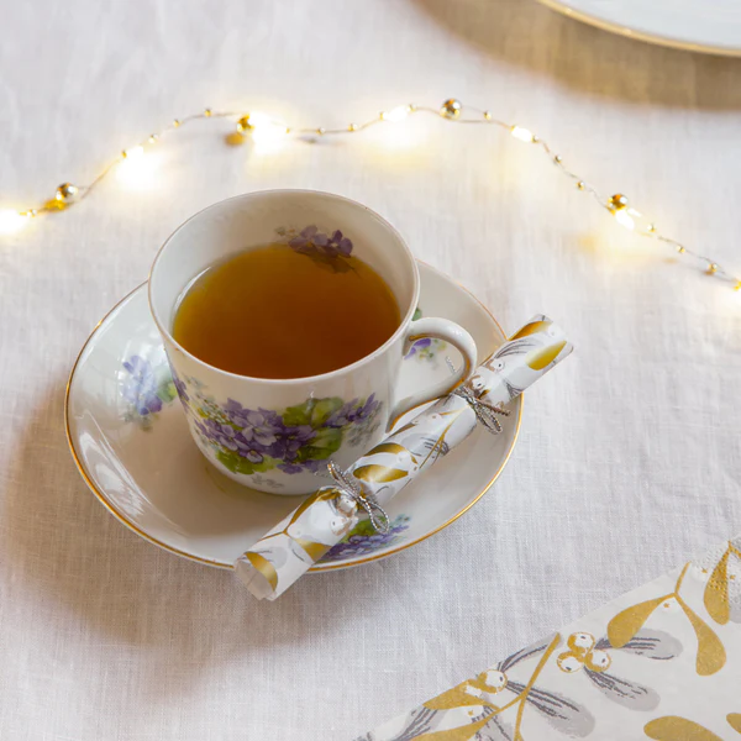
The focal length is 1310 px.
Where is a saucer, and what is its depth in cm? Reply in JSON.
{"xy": [220, 508], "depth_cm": 40.5}
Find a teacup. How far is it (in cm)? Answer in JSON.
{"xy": [310, 405], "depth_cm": 37.7}
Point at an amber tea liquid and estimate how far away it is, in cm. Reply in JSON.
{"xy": [284, 314], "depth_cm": 42.3}
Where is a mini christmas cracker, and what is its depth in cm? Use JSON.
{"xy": [398, 462], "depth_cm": 38.3}
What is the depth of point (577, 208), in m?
0.511
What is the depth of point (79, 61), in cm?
55.5
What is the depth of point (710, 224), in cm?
50.2
